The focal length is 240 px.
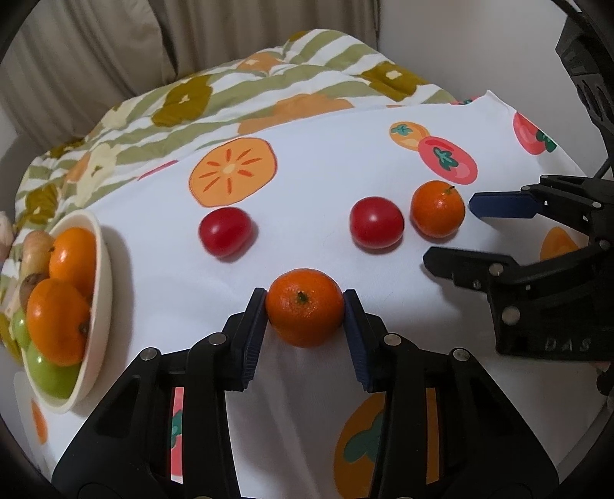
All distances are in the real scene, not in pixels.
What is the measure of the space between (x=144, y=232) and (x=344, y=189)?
169 mm

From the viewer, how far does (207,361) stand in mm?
62

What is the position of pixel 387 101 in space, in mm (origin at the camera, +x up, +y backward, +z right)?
(346, -516, 213)

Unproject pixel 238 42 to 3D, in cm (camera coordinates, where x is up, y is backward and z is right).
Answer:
(92.2, -81.9, -31.8)

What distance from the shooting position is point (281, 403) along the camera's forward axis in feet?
0.334

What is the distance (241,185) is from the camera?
18.1 centimetres

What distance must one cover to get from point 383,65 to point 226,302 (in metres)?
0.830

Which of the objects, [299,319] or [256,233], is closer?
[299,319]

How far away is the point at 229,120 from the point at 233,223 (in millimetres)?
531

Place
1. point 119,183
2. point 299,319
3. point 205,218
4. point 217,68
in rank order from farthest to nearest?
1. point 217,68
2. point 119,183
3. point 205,218
4. point 299,319

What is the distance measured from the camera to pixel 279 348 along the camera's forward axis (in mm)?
118

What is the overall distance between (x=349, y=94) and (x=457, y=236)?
527 mm

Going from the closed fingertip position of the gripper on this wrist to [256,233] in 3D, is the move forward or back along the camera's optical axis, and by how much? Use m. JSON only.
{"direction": "forward", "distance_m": 0.026}

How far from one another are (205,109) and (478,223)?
2.350ft

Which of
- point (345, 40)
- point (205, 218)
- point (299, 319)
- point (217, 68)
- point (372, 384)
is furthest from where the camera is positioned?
point (217, 68)

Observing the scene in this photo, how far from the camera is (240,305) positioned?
0.435 feet

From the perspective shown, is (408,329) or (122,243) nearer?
(408,329)

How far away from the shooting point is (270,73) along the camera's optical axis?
698 millimetres

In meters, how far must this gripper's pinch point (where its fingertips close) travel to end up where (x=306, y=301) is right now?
0.032

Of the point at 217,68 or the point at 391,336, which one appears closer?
the point at 391,336

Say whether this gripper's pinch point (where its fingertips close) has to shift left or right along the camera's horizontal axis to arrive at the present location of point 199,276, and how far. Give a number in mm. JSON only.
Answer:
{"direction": "left", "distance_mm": 70}

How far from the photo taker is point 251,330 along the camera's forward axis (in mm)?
83

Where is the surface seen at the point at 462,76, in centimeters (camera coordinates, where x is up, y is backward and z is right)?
(57.1, -56.5, 56.9)

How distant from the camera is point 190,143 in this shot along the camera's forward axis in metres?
0.528

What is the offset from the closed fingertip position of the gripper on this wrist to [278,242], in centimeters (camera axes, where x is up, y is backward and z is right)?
(3.0, -2.1, -1.7)

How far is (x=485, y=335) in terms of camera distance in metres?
0.104

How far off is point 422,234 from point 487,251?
5.5cm
